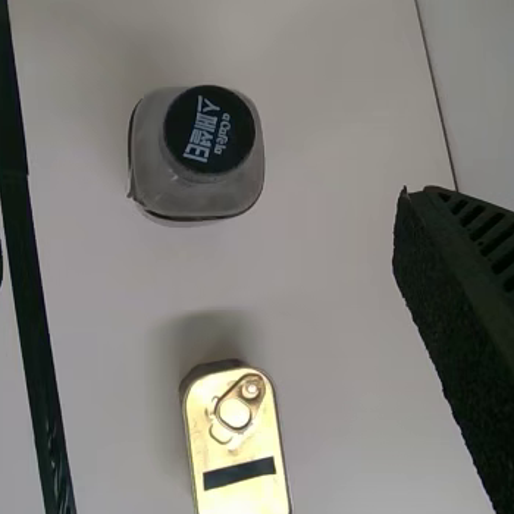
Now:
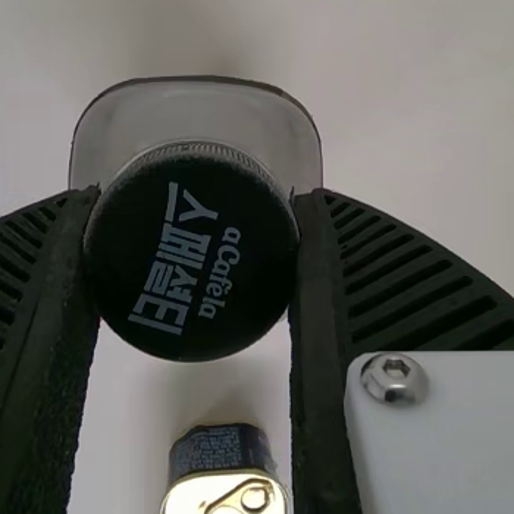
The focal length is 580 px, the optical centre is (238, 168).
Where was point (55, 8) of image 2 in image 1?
[68, 67]
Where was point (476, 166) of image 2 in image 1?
[369, 150]
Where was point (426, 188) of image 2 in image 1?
[338, 168]
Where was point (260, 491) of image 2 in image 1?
[255, 383]
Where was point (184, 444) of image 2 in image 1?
[191, 373]
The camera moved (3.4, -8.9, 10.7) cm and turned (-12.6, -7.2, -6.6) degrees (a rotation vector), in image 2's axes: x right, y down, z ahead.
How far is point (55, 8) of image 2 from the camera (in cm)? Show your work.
Same point in image 1: (68, 67)
Lens distortion: small
Corrected for the turn = (68, 67) rotated by (12.6, 7.2, 6.6) degrees = (157, -83)
Shift in x = 157 − 55 = 102 px
Pixels from centre = 157 − 238 = -81 px
Depth = (focal length × move right − pixels from centre × move ahead) ÷ shift = (580 × 3.4 − (-81) × 10.7) ÷ 102 = (1972 − (-866.7)) ÷ 102 = 2838.7 ÷ 102 = 27.8 cm
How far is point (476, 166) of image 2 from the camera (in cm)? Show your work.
Same point in image 1: (369, 150)
Lens distortion: small
Corrected for the turn = (369, 150) rotated by (12.6, 7.2, 6.6) degrees = (463, 37)
Shift in y = 37 − 166 = -129 px
Pixels from centre = 37 − 168 = -131 px
Depth = (focal length × move down − pixels from centre × move ahead) ÷ shift = (580 × (-8.9) − (-131) × 10.7) ÷ (-129) = (-5162 − (-1401.7)) ÷ (-129) = -3760.3 ÷ (-129) = 29.1 cm
